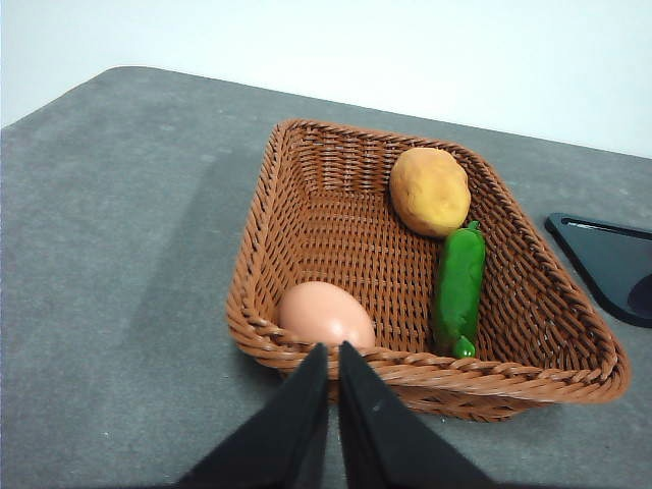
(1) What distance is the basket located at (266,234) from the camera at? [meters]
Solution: 0.263 m
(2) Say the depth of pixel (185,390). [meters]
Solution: 0.241 m
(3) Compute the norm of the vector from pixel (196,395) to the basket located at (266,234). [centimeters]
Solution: 9.3 cm
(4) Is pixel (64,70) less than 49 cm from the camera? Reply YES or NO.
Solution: NO
